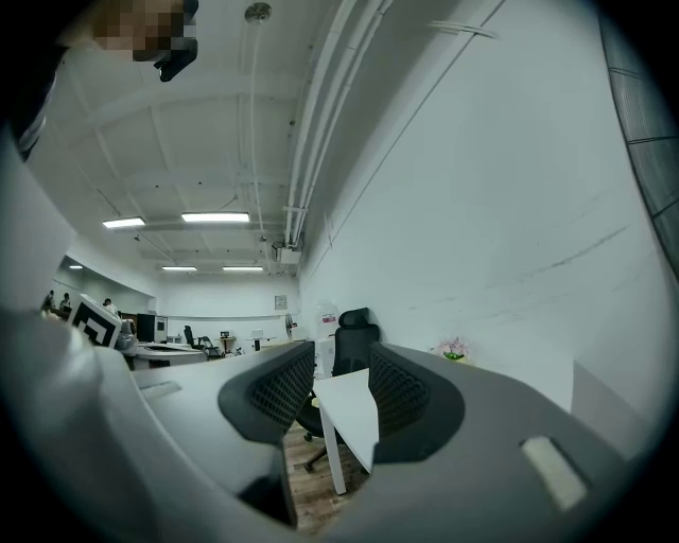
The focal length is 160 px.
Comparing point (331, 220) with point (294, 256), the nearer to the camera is point (331, 220).
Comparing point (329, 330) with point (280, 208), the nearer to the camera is point (329, 330).
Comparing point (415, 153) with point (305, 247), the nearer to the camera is point (415, 153).
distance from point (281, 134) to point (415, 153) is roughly 7 feet
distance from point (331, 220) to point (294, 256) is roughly 7 feet
